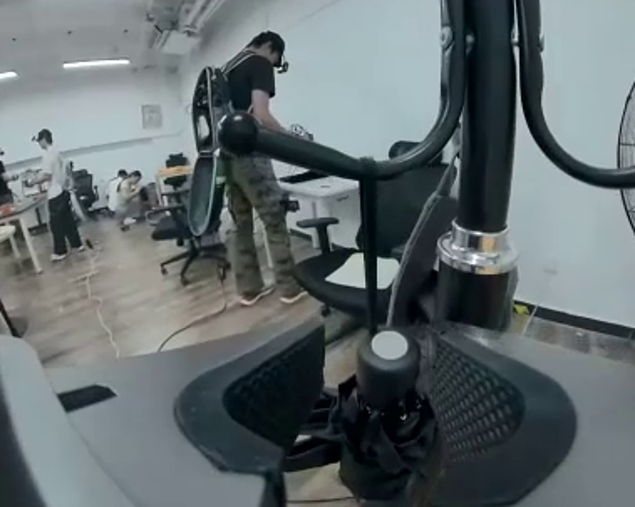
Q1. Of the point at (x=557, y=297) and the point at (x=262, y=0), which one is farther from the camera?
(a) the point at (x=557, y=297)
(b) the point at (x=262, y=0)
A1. b

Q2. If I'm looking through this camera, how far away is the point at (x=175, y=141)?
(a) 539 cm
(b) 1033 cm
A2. a

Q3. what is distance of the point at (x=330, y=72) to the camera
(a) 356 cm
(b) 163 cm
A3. b

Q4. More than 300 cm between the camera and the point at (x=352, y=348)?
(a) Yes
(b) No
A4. b

